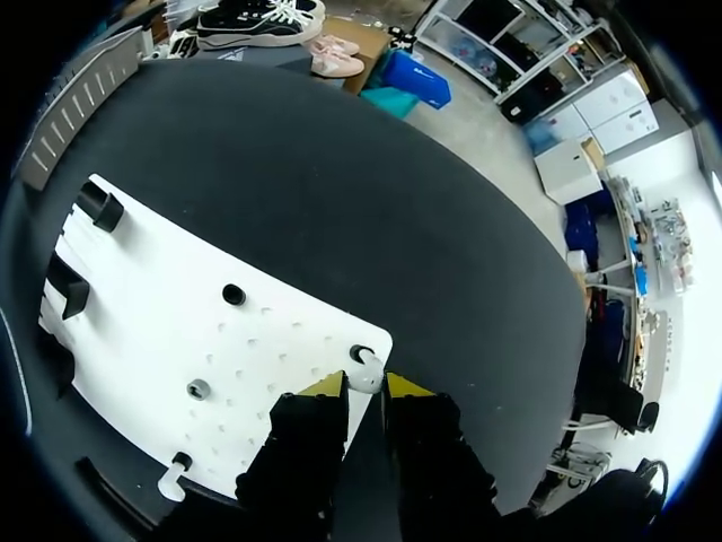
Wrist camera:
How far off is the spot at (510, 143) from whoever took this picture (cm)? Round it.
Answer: 170 cm
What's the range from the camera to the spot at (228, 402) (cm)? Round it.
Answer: 11 cm
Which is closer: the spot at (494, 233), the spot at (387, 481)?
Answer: The spot at (387, 481)
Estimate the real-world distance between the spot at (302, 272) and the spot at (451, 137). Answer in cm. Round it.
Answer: 170 cm
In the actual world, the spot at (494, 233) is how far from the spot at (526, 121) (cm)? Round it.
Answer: 294 cm
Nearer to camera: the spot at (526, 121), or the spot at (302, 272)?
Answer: The spot at (302, 272)
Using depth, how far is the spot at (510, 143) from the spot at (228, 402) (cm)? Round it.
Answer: 259 cm
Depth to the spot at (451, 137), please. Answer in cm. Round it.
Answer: 136 cm
